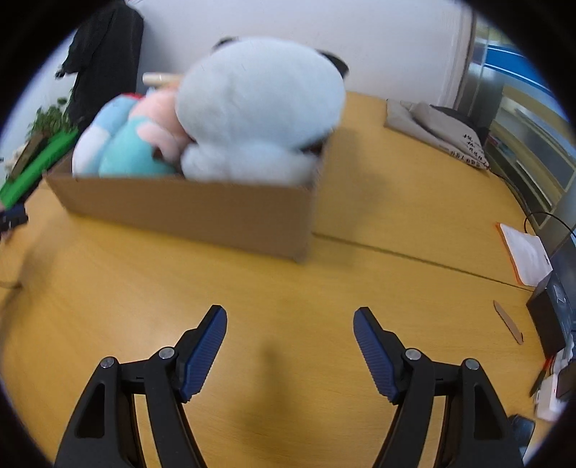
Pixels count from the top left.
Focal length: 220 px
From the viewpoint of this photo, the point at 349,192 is 0.263 m away.
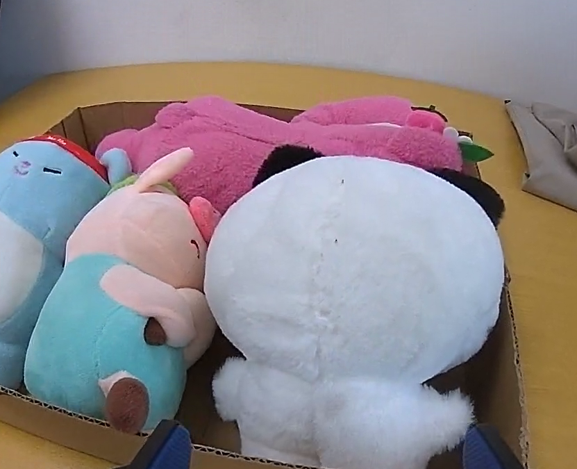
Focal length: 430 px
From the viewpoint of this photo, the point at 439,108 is 0.702 m away.
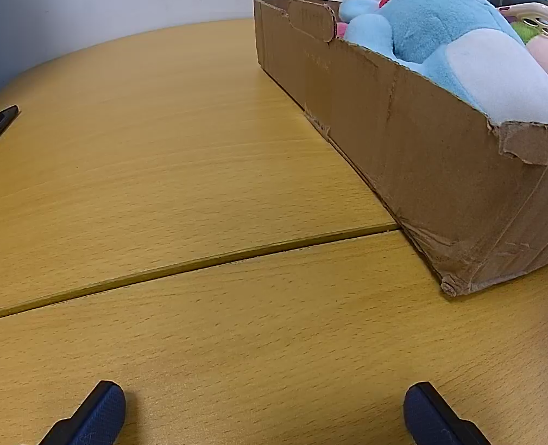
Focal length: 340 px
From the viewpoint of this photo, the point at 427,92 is 0.114 m away.
